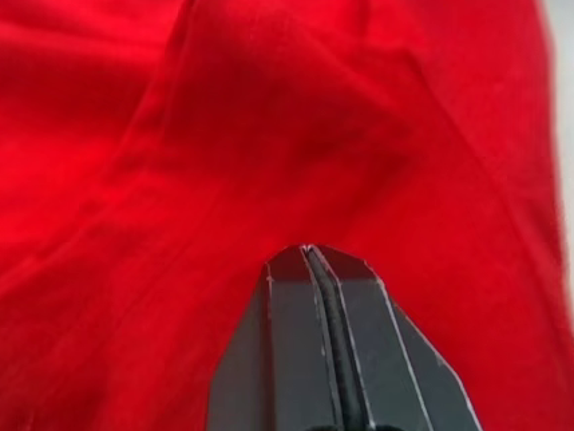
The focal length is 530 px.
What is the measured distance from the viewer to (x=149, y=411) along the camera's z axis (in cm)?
8.2

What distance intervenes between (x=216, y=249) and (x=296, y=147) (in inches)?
1.06

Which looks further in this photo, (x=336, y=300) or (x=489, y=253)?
(x=489, y=253)

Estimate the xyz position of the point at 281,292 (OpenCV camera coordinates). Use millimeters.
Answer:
(-1, 11, 72)

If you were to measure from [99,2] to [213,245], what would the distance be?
79 millimetres

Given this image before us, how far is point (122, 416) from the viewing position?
0.08 metres

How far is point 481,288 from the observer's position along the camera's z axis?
10.2 centimetres

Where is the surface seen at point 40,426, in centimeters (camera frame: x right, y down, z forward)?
(-3.8, 3.3, 7.9)

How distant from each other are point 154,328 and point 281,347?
0.109ft

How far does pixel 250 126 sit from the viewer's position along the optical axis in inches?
4.17

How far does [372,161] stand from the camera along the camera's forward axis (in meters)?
0.11

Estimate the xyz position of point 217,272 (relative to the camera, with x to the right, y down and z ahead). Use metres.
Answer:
(-0.013, 0.010, 0.097)

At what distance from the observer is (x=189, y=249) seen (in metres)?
0.10

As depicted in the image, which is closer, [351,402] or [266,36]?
[351,402]

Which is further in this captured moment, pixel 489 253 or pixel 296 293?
pixel 489 253

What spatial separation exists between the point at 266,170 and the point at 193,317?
0.03 metres

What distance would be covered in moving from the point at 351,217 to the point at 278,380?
53mm

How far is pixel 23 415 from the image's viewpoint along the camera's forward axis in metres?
0.08

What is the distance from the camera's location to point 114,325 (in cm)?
8.8

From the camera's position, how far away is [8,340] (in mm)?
82
